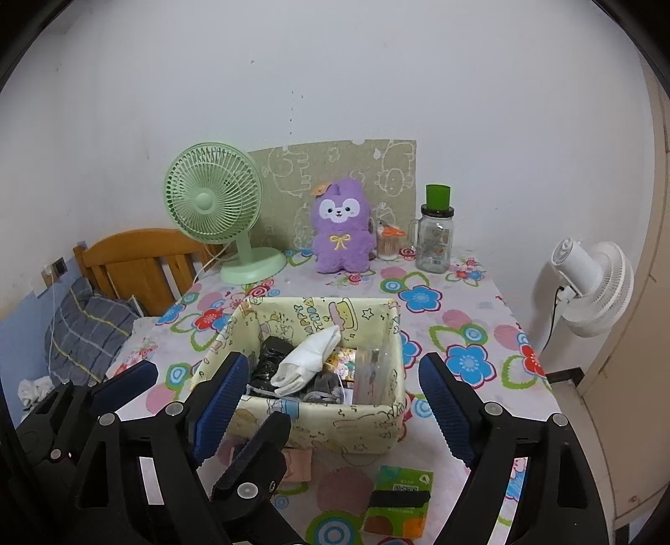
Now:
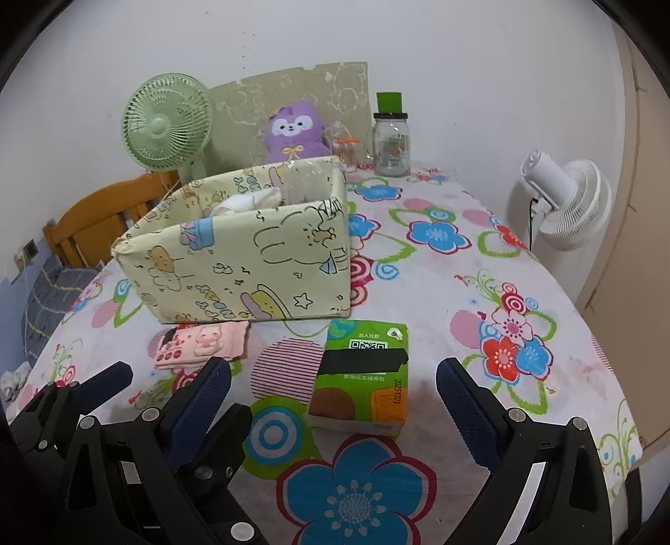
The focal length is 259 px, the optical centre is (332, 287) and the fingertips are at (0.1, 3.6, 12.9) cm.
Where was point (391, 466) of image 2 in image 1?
out of view
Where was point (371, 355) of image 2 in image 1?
[407, 495]
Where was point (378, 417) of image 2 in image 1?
[406, 534]
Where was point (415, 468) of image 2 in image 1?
out of view
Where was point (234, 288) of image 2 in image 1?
[308, 437]
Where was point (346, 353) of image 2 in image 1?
[390, 493]
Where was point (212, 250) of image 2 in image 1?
[295, 421]
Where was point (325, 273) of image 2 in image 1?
[381, 437]
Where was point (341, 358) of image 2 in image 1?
[386, 496]
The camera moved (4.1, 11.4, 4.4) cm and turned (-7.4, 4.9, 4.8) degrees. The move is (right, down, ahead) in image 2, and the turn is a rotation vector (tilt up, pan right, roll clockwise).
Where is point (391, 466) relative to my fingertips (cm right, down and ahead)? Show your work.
Match in image 1: out of view, so can't triangulate
Estimated depth ≈ 11.5 cm
Right of the camera ≈ 3.2 cm
Down from the camera ≈ 9.9 cm
Offset = (right, down, depth) - fingertips = (3.2, 9.9, 11.5) - (0.1, 3.6, 12.9) = (3.1, 6.3, -1.4) cm
Is that point where the fingertips would close? no
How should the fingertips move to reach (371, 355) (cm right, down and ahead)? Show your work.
Match in image 1: (407, 495)
Lens distortion: too large to triangulate
Estimated depth ≈ 14.8 cm
Right of the camera = (x - centre x) × depth / focal length = (371 - 332) × 14.8 / 259 = 2.2 cm
Down from the camera = (y - centre y) × depth / focal length = (355 - 287) × 14.8 / 259 = 3.9 cm
Offset = (right, down, depth) - fingertips = (2.2, 3.9, 14.8) - (0.1, 3.6, 12.9) = (2.1, 0.3, 1.9) cm
Is that point where the fingertips would close? no
